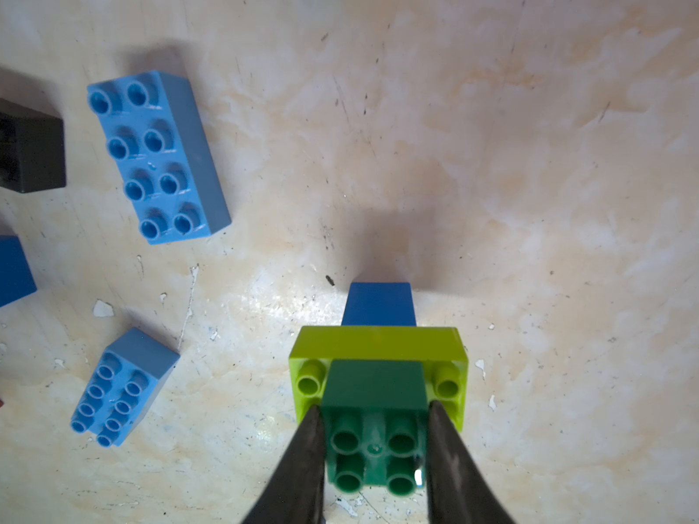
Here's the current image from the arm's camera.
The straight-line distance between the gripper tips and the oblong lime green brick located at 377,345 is 2.2 cm.
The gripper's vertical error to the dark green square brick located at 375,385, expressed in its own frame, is 1.8 cm up.
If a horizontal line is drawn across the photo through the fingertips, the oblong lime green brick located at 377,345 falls above it.
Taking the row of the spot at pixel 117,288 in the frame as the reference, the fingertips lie below it.
